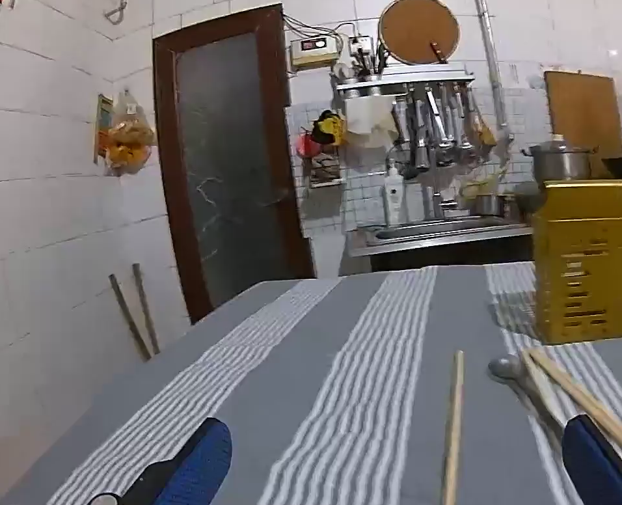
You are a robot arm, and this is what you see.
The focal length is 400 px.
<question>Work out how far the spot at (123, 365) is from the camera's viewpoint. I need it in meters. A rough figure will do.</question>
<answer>That's 1.61 meters.</answer>
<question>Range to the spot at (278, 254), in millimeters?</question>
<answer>1843 millimeters or so.</answer>
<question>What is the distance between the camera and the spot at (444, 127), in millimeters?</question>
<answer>Depth: 1593 millimeters.</answer>
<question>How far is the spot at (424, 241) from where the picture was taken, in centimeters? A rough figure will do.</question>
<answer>Around 116 centimeters.</answer>
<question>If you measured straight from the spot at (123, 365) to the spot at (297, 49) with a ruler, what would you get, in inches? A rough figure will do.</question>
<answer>Estimated: 62 inches.</answer>
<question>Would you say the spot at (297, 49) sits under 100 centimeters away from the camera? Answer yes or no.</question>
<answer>No</answer>
